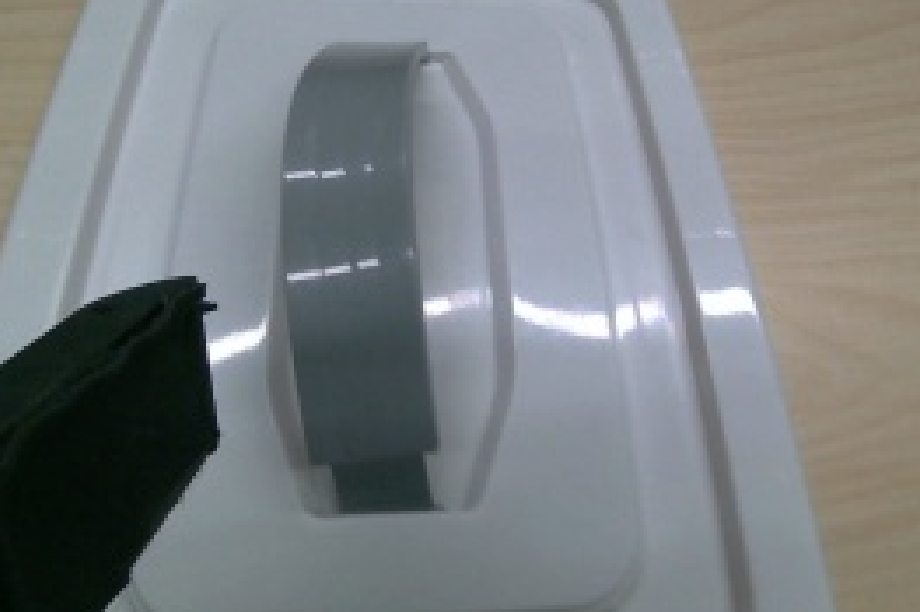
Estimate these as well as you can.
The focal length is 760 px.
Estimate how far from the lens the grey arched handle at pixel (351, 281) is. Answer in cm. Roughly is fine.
14 cm.

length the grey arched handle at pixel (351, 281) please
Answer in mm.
100 mm.

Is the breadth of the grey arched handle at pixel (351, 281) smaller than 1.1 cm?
Nope.

